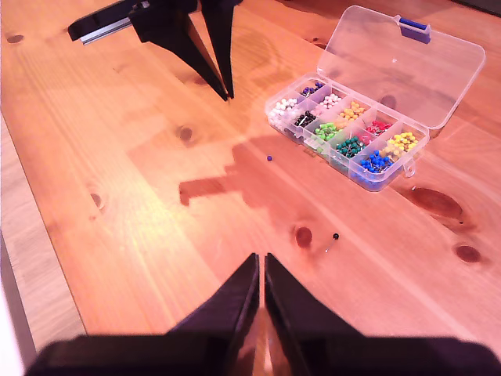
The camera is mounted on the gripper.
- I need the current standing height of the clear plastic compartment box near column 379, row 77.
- 49 mm
